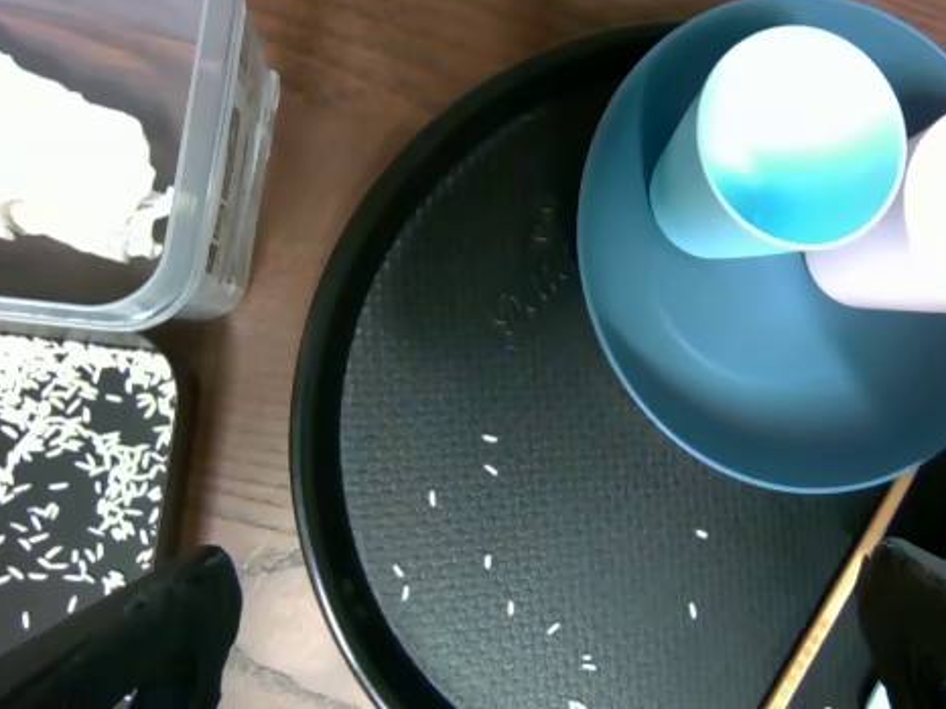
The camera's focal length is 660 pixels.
How far should the hand move laterally to line up with the white tissue? A rough figure will do.
180 mm to the left
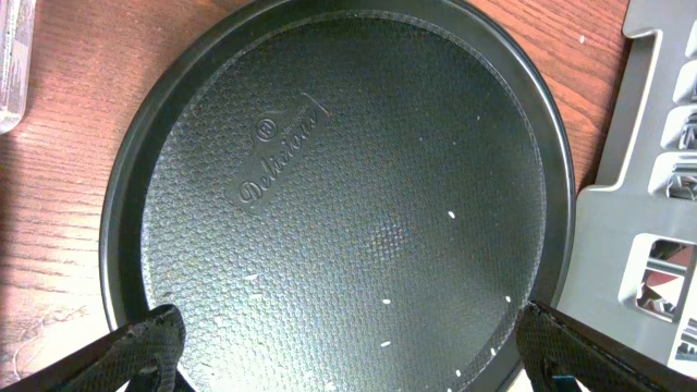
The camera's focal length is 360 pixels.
How far should the hand move laterally to line up with the round black tray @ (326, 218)? A rough figure will do.
17 mm to the left
